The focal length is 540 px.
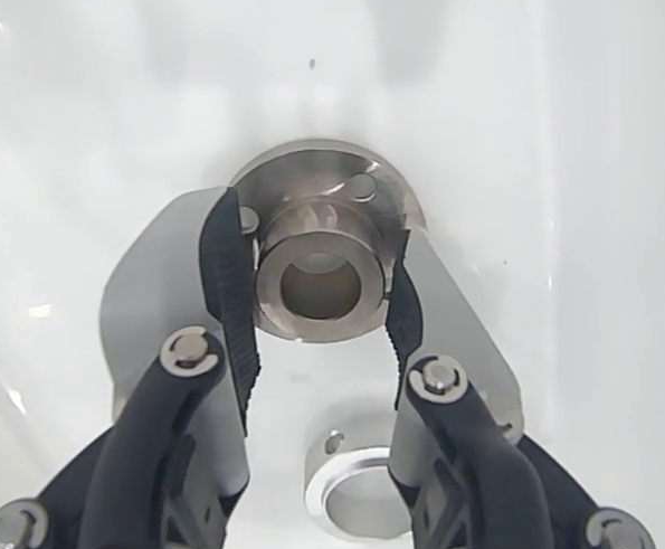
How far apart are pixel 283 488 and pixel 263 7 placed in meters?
0.156

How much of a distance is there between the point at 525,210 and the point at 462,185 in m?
0.019

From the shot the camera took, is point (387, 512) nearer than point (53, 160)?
No

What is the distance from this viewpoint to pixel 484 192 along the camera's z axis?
0.138m

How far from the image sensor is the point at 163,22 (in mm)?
117

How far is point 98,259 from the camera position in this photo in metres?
0.146

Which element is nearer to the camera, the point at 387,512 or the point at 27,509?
the point at 27,509

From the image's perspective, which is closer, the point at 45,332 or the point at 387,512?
the point at 45,332

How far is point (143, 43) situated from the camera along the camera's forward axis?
0.119m

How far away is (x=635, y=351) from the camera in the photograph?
0.539 feet

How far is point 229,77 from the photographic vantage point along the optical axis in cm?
12.3

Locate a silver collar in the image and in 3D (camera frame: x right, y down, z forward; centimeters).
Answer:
(348, 485), at (0.5, 7.2, 18.6)

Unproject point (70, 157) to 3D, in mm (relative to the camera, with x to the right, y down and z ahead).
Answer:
(-66, -30, 131)

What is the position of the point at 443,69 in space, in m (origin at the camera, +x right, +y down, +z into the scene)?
(0.026, -0.048, 0.123)

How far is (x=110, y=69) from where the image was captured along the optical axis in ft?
0.398

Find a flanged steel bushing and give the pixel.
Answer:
(317,290)

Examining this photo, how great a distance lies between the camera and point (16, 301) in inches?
5.98
